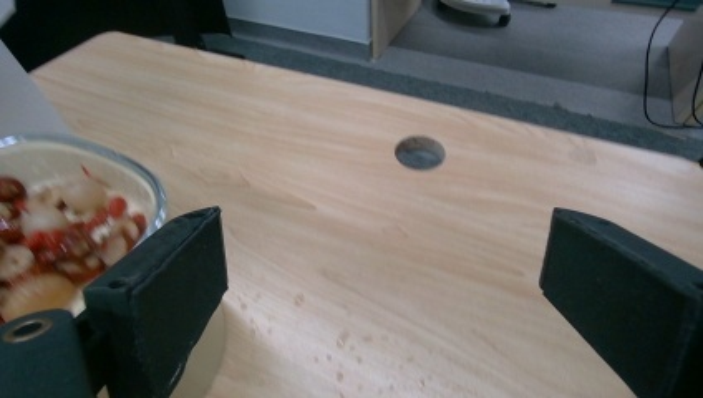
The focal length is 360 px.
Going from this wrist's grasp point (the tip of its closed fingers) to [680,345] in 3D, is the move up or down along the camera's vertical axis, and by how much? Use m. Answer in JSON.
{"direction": "down", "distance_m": 0.018}

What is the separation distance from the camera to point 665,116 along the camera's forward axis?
1267mm

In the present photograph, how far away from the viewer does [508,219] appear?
12.01 inches

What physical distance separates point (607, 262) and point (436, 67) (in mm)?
1583

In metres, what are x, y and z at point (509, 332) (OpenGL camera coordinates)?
(0.109, -0.092, -0.246)

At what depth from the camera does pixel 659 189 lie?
1.044 ft

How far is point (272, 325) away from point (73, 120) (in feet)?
1.211

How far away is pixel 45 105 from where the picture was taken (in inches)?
11.96

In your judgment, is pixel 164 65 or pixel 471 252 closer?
pixel 471 252

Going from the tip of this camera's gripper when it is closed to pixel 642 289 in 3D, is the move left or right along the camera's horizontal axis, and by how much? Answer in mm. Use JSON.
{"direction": "right", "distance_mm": 44}

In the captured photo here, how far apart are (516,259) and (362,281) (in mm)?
122

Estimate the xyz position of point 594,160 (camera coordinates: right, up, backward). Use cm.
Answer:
(23.4, 3.7, -34.4)

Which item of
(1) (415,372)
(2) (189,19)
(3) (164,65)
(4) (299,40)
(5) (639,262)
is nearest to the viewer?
(5) (639,262)

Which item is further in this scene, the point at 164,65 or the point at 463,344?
the point at 164,65

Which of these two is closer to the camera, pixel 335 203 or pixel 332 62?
pixel 335 203

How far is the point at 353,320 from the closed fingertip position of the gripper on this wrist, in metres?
0.165

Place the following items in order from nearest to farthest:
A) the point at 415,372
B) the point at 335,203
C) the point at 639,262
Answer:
the point at 639,262, the point at 415,372, the point at 335,203

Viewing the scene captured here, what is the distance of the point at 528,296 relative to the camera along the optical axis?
26.1 centimetres

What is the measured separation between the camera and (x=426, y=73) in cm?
149.1

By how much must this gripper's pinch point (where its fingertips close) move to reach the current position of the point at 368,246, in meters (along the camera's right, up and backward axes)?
(0.006, -0.032, -0.182)

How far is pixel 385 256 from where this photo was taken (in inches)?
11.34

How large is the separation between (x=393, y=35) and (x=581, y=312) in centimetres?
178.3

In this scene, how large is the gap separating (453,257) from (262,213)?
0.167 metres

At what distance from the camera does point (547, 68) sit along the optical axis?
1.474 meters

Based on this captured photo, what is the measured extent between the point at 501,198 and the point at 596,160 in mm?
110

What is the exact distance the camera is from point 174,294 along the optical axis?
70mm

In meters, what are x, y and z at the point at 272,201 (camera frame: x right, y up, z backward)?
(-0.071, -0.002, -0.329)
